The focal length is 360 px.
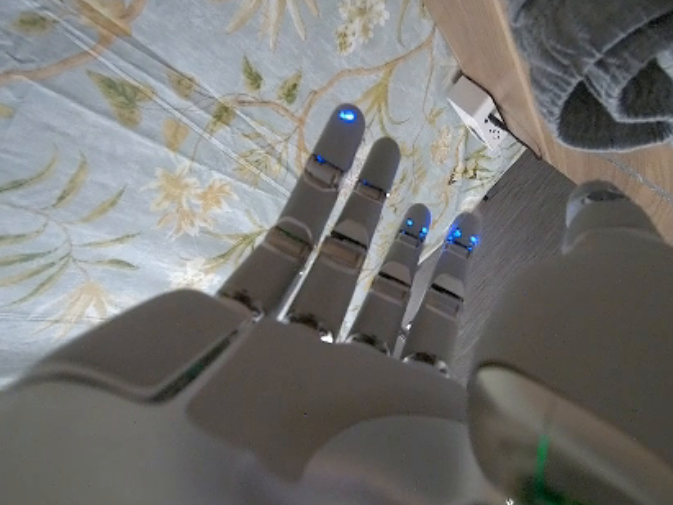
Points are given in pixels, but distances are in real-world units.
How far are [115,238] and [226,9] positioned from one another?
0.278 m

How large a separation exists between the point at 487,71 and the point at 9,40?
1.679ft

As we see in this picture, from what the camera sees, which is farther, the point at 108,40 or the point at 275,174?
the point at 275,174

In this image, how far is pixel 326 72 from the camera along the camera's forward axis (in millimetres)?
484

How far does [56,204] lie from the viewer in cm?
43.1

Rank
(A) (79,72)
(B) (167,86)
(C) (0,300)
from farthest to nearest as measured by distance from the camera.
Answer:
(C) (0,300)
(B) (167,86)
(A) (79,72)

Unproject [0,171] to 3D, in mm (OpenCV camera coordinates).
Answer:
(-303, -69, 390)

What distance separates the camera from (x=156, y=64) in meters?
0.391

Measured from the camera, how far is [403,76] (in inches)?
21.67

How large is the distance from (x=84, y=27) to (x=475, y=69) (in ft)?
1.554

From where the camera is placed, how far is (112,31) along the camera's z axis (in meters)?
0.361

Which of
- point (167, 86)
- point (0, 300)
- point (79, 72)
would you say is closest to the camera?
point (79, 72)

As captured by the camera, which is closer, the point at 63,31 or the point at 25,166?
the point at 63,31

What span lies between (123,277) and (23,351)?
0.140m

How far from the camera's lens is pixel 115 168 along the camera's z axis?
43.6 centimetres

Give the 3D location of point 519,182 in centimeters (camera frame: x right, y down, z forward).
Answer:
(95.2, -33.3, 176.0)

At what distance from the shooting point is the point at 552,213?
167.3 cm

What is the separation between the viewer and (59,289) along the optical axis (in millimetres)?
495

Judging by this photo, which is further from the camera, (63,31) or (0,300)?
(0,300)

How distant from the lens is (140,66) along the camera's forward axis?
0.386 meters

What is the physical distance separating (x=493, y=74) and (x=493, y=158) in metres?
0.346

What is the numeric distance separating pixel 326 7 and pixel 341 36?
1.51 inches

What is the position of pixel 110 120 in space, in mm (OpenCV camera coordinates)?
(-219, -121, 404)
